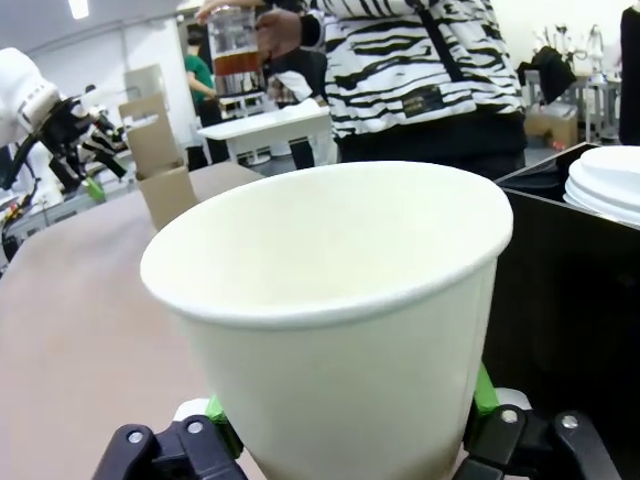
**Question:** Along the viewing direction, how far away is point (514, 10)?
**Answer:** 177.6 inches.

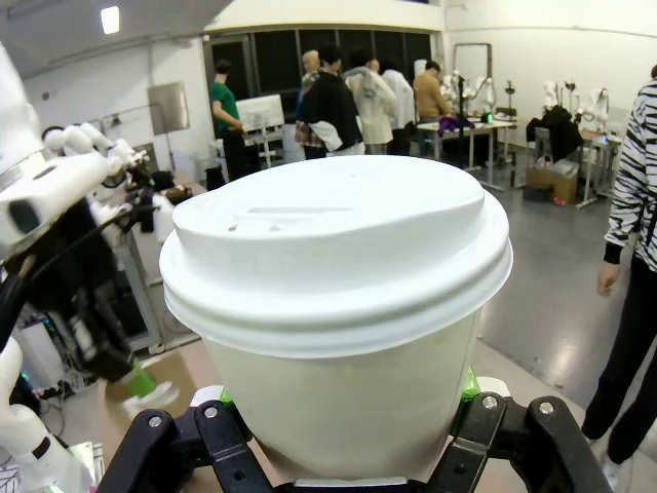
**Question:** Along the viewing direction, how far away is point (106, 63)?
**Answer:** 184.8 inches.

